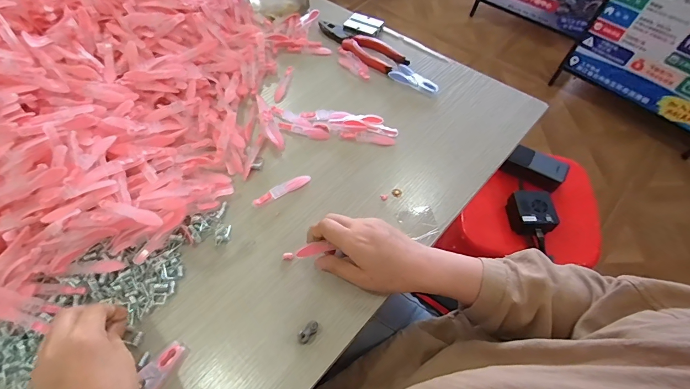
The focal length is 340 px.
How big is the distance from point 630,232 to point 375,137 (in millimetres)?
1370

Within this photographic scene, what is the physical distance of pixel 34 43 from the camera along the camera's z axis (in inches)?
18.25

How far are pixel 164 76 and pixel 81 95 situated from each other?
4.17 inches

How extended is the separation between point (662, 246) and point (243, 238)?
1559 mm

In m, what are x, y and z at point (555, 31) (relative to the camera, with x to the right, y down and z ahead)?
(1.148, -0.891, 1.879)

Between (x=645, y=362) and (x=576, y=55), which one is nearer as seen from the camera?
(x=645, y=362)

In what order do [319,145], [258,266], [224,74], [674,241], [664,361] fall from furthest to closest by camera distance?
1. [674,241]
2. [224,74]
3. [319,145]
4. [258,266]
5. [664,361]

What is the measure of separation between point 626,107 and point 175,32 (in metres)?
1.853

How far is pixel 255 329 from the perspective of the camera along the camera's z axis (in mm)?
360

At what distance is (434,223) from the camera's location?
417mm

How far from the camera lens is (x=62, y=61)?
0.477 metres

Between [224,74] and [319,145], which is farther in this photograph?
[224,74]

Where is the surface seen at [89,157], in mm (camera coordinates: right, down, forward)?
(-305, -44, 411)

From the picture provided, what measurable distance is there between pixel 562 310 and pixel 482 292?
0.258ft

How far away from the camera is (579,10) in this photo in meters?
1.812

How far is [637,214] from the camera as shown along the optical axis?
1312 mm

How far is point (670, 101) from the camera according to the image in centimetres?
147.0

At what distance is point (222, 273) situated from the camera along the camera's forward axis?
395mm

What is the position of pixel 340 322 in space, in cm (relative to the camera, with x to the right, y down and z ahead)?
(-0.5, 13.5, 36.3)

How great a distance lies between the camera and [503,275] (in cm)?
35.5

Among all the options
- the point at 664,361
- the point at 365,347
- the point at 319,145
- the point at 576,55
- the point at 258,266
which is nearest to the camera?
the point at 664,361

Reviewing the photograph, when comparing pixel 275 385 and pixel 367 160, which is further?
pixel 367 160

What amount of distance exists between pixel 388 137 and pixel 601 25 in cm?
165.9
